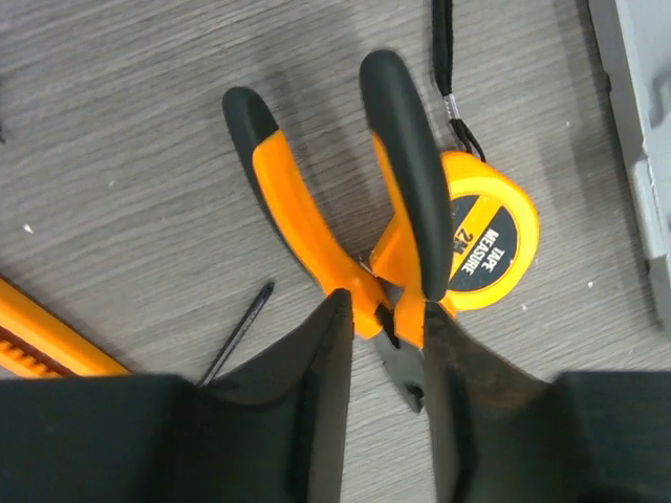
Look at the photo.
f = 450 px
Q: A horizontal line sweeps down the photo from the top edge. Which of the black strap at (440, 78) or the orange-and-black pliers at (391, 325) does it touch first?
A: the black strap
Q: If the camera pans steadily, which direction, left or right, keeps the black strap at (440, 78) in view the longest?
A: right
